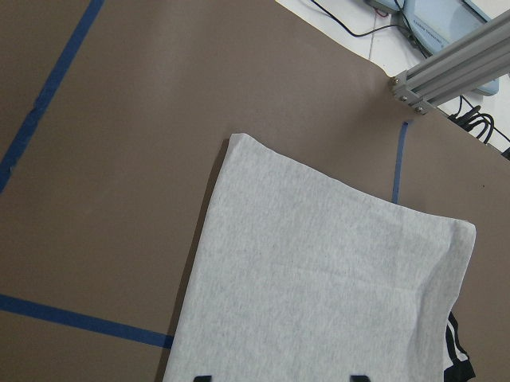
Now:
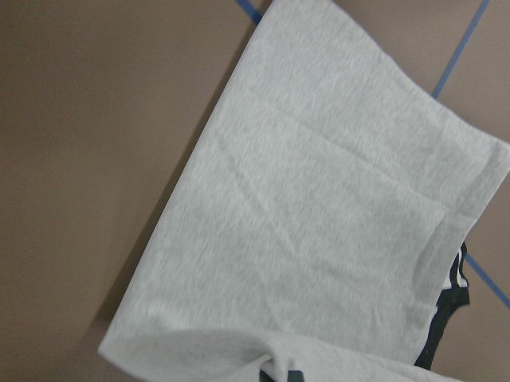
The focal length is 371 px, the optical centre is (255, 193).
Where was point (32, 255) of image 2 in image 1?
out of view
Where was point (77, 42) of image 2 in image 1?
out of view
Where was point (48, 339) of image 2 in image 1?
out of view
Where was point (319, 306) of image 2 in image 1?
out of view
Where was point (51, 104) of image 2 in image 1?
out of view
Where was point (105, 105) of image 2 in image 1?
out of view
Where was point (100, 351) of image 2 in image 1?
out of view
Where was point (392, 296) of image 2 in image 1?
out of view
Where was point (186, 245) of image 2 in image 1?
out of view
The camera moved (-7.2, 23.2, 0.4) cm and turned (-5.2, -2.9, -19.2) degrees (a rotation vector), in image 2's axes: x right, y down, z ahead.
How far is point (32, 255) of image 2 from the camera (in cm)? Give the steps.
Same point in image 1: out of view, so can't triangulate
Depth by eye ~ 25.0 cm
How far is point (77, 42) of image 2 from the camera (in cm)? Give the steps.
Same point in image 1: out of view, so can't triangulate
Depth by eye ~ 26.2 cm
